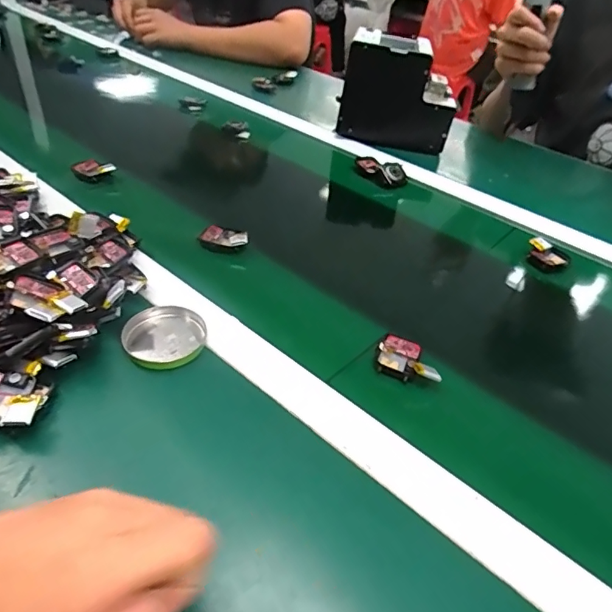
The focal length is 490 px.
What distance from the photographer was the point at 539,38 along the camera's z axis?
2.238ft

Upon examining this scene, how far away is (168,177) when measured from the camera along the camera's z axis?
4.950ft

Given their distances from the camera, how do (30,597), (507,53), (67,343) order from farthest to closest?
(507,53)
(67,343)
(30,597)

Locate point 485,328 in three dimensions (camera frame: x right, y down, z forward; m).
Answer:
(0.373, 0.046, 1.012)

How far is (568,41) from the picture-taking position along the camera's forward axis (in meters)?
0.857

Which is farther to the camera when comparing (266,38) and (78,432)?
(266,38)

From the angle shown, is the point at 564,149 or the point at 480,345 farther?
the point at 480,345

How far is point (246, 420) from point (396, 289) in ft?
2.244

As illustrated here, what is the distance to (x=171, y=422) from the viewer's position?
0.359m

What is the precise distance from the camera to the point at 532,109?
3.109 ft

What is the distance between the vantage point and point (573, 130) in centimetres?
87.1

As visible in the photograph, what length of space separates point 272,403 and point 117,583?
0.191 m

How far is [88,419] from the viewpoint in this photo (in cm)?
35.0

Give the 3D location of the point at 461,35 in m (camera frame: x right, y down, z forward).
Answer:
(0.794, -1.381, 2.490)

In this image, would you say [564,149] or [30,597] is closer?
[30,597]

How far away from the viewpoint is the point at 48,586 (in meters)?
0.179

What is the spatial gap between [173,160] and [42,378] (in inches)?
49.40

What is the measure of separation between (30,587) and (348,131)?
741mm

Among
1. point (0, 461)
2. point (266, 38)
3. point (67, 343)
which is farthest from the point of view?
point (266, 38)

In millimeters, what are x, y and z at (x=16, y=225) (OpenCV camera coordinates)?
(-241, -67, 406)

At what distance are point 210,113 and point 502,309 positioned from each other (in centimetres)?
68.4

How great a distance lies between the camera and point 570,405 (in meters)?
0.938

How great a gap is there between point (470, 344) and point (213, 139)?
0.930 metres
